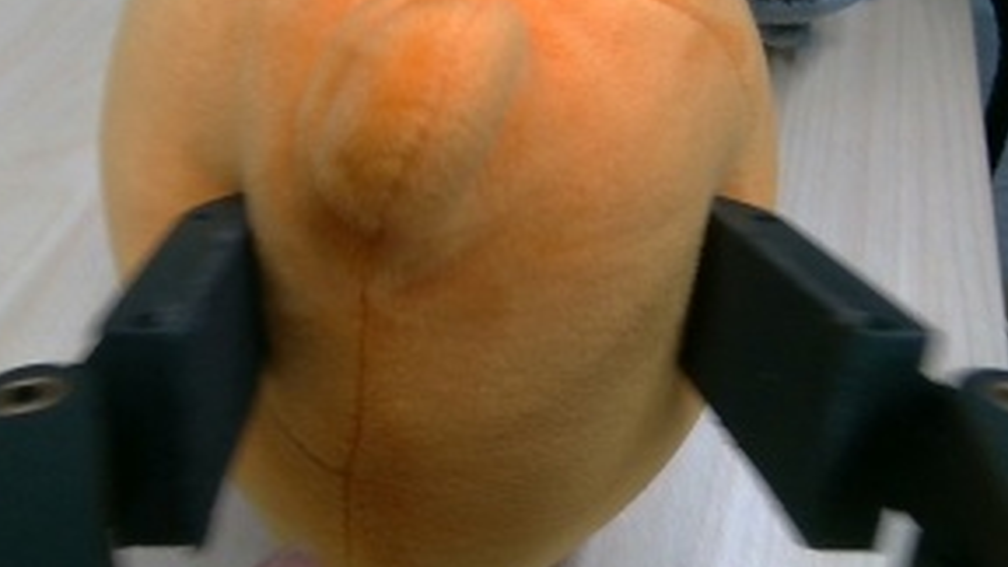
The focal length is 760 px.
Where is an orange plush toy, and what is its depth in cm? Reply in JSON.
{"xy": [439, 47], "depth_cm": 7.1}
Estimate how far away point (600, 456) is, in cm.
8.8
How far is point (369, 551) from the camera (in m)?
0.090
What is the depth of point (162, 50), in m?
0.091
